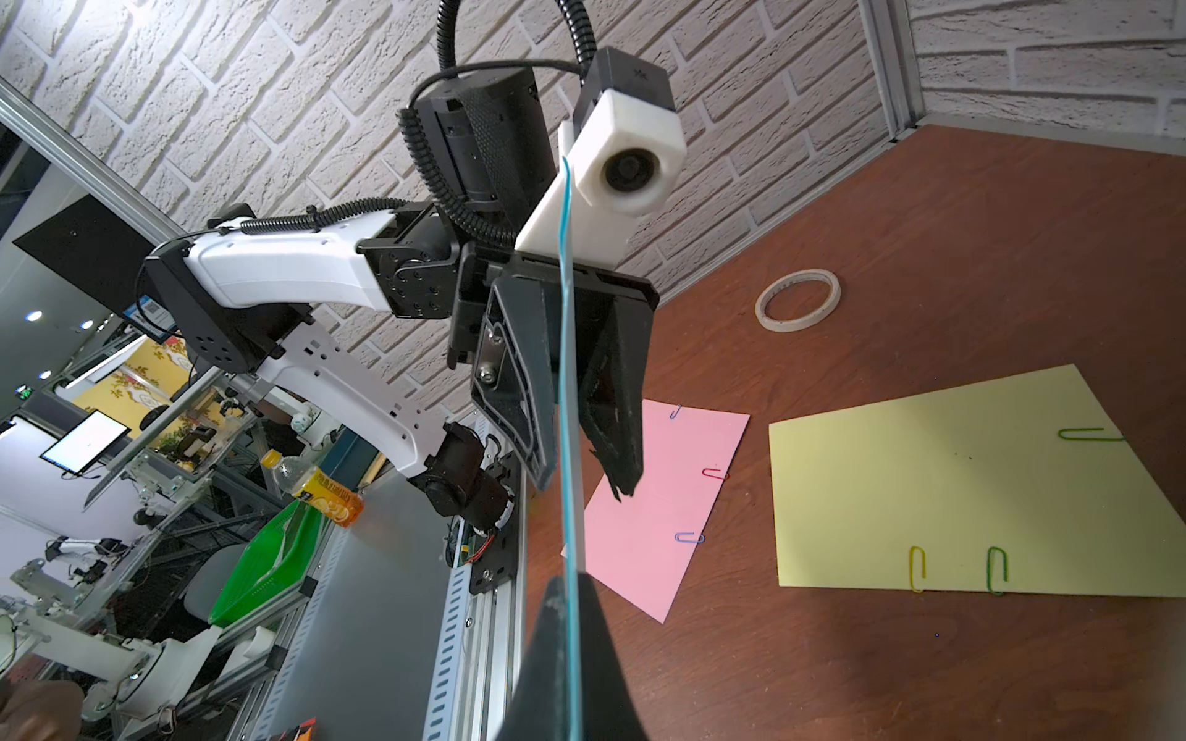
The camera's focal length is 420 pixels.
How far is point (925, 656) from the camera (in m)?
0.251
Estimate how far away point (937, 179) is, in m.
0.491
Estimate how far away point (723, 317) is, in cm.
56.8
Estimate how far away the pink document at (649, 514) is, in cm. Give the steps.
Actual span ≈ 20.6 cm
Opposite edges: (612, 590), (701, 409)
Apparent span = √((701 − 612)² + (590 − 409)²) = 202 px
Distance from the camera = focal length × actual span / apparent span = 420 × 20.6 / 202 = 42.8 cm
